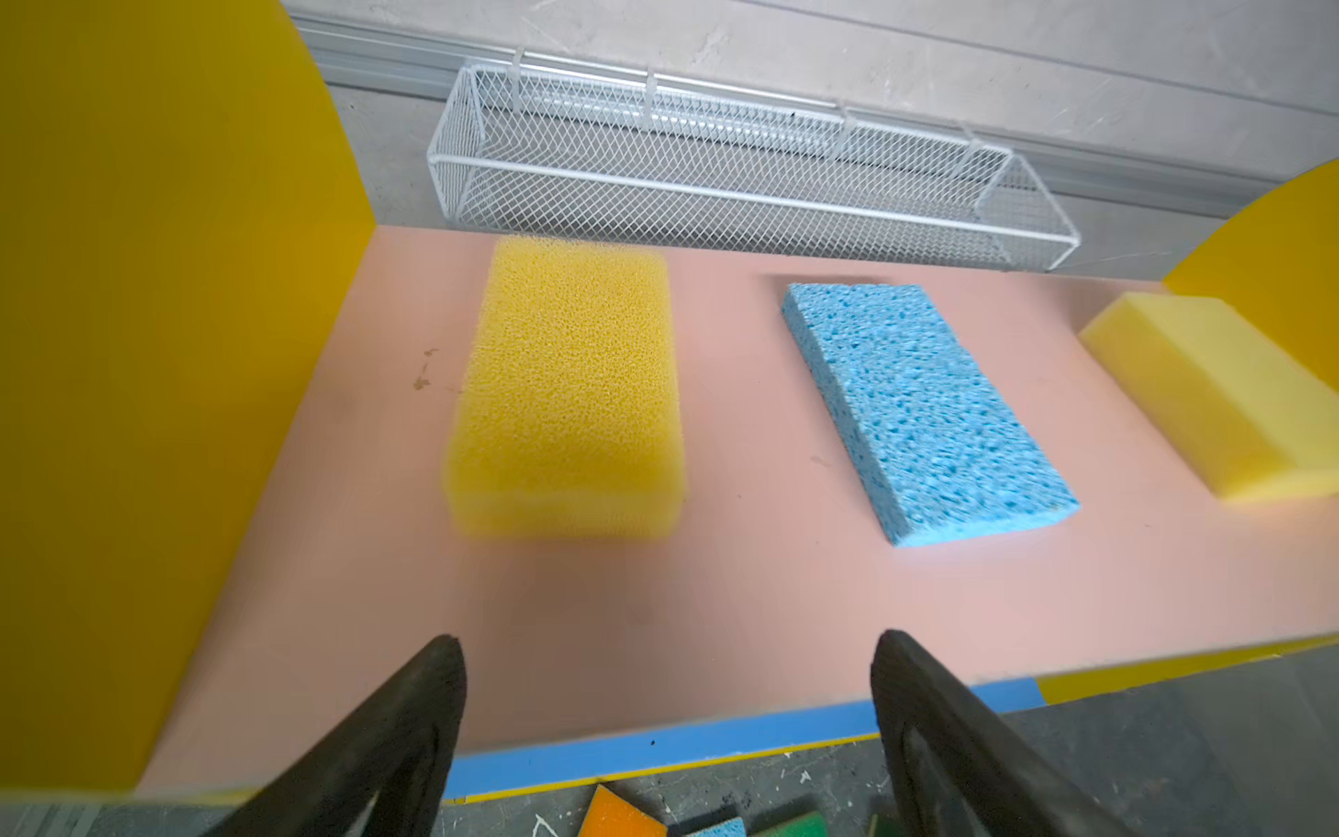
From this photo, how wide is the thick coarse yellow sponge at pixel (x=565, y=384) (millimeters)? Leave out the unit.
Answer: 69
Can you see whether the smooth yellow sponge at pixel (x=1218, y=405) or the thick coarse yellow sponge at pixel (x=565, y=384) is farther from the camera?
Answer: smooth yellow sponge
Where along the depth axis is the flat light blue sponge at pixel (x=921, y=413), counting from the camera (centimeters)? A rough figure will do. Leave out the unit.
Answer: 19
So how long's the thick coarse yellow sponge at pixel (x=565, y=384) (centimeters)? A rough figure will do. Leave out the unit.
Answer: 11
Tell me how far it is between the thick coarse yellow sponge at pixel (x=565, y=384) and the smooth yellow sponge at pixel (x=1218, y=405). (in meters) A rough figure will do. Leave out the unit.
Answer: 0.28
